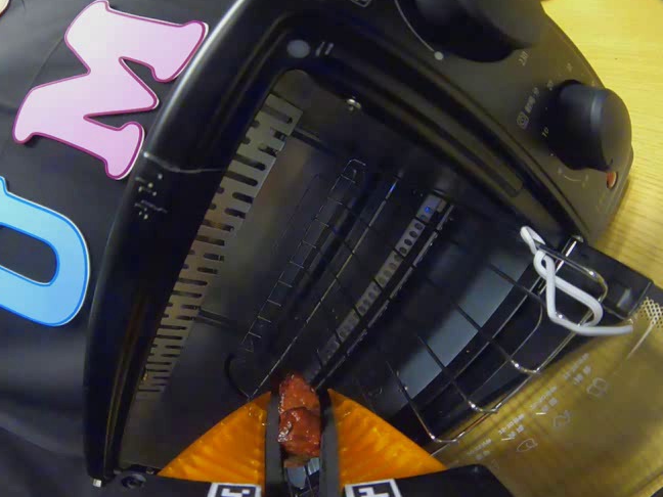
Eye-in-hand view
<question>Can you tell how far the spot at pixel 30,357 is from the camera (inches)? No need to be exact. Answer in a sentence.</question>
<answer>The depth of the spot at pixel 30,357 is 20in.</answer>
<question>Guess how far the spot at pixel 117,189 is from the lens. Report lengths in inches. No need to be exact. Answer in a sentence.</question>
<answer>The depth of the spot at pixel 117,189 is 20in.</answer>
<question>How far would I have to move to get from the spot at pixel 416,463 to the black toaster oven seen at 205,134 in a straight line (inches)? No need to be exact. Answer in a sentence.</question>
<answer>The actual distance between the spot at pixel 416,463 and the black toaster oven seen at 205,134 is close to 5in.</answer>
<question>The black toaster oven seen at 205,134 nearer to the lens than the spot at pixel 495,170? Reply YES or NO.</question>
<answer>YES</answer>
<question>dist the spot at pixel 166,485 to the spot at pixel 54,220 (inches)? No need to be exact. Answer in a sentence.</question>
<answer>From the spot at pixel 166,485 to the spot at pixel 54,220 it is 27in.</answer>
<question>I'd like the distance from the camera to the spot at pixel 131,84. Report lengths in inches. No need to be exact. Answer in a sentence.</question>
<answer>The distance from the camera to the spot at pixel 131,84 is 18in.</answer>
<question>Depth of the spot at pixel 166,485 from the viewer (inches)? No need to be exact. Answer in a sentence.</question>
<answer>In camera coordinates, the spot at pixel 166,485 has a depth of 2in.</answer>
